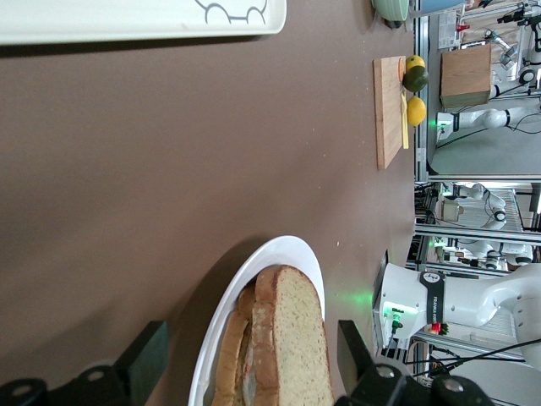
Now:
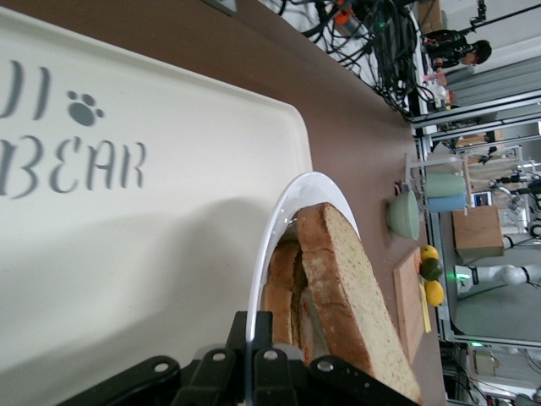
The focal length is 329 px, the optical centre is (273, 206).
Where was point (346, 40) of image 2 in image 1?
out of view
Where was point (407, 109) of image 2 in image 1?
out of view
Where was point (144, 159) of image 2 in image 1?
out of view
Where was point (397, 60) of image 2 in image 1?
out of view
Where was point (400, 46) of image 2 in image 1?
out of view
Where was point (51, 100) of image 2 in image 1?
out of view
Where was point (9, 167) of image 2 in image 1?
out of view
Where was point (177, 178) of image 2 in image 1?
out of view
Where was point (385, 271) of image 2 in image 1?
[364, 54]
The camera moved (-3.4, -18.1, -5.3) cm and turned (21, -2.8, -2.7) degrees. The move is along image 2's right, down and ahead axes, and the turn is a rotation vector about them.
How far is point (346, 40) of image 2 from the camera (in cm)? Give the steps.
Match in image 1: out of view, so can't triangulate
Depth ≈ 62.6 cm
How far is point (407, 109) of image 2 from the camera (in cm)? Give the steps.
Match in image 1: out of view, so can't triangulate
Depth ≈ 128.1 cm
